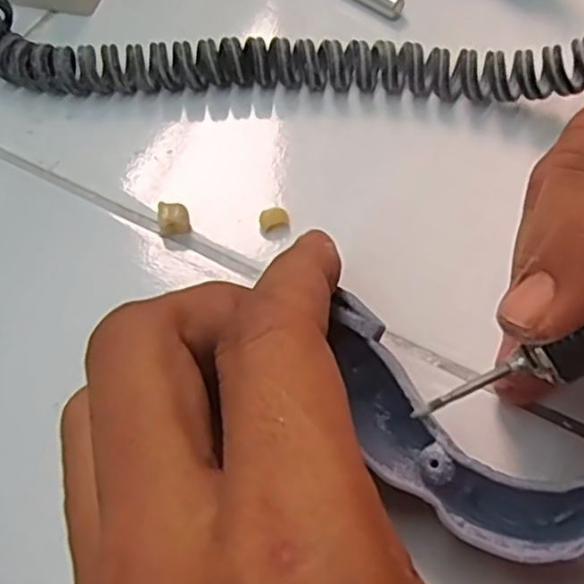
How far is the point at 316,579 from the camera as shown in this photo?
0.312ft

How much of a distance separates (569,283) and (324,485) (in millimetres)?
64

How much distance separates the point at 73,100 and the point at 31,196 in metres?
0.04

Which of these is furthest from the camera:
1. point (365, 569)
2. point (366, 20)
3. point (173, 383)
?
point (366, 20)

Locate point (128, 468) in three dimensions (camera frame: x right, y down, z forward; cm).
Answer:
(-2.8, 3.0, 11.8)

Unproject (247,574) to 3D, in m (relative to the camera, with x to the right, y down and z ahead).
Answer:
(-0.006, 0.038, 0.096)

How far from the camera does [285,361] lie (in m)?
0.12

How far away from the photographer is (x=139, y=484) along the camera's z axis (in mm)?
116

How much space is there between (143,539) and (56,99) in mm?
179

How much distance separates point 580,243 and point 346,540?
0.240ft

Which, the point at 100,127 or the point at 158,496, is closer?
the point at 158,496

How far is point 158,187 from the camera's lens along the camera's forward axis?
8.79 inches

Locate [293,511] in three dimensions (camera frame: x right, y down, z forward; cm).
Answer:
(0.0, 3.2, 10.2)

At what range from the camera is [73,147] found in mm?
232

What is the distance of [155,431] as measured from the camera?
0.12m

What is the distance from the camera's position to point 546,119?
23.4 centimetres

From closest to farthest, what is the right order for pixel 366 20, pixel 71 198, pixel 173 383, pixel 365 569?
pixel 365 569
pixel 173 383
pixel 71 198
pixel 366 20

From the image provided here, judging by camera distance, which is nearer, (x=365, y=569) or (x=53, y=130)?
(x=365, y=569)

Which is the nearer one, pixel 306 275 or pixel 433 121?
pixel 306 275

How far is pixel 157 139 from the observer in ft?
0.77

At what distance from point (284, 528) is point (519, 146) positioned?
0.556ft

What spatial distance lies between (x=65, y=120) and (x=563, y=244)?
17.2 centimetres

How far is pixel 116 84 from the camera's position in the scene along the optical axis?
9.24 inches
